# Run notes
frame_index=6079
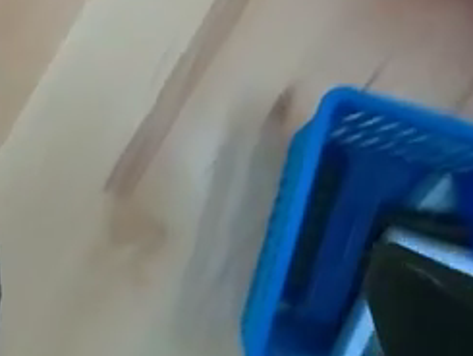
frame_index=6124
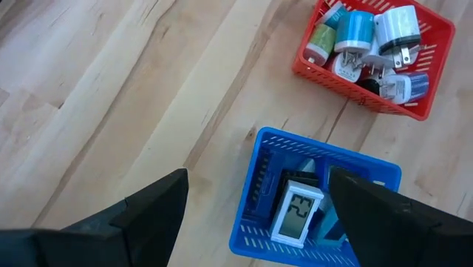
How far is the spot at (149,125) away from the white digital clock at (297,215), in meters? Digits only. 0.178
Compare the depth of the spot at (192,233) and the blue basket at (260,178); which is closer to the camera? blue basket at (260,178)
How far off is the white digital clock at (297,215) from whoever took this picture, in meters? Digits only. 0.237
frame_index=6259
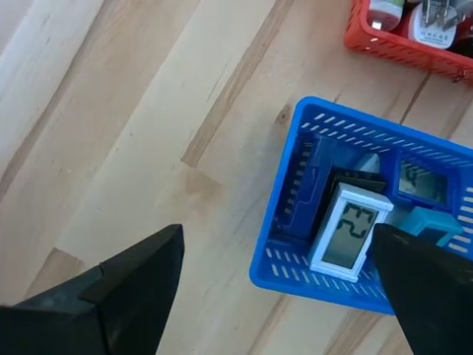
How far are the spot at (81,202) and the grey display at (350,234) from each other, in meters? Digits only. 0.186
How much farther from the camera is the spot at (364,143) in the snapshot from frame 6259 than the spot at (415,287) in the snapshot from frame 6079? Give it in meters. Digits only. 0.128
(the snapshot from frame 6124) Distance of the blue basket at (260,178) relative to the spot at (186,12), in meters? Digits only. 0.195
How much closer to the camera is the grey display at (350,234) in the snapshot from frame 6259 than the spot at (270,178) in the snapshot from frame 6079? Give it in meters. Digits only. 0.064
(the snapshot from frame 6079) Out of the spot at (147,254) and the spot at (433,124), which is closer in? spot at (433,124)
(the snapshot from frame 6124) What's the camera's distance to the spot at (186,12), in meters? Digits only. 0.262
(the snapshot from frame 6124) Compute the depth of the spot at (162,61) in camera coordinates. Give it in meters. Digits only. 0.256
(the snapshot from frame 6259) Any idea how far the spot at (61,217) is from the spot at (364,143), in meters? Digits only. 0.220
